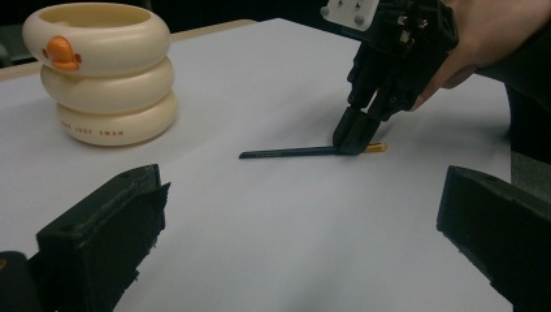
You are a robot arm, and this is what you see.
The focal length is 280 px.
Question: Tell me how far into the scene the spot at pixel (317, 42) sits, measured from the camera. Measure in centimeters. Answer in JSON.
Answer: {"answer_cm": 56.2}

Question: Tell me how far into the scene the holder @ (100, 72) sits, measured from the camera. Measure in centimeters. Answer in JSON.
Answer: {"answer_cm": 20.6}

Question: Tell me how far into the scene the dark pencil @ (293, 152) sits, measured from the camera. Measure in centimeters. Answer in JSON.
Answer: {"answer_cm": 27.4}

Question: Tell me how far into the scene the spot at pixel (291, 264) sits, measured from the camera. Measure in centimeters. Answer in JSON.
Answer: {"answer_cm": 18.8}

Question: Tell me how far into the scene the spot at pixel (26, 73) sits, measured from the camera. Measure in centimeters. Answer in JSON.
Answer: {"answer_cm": 37.5}

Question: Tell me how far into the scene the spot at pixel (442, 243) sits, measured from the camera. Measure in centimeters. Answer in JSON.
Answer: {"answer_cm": 21.5}

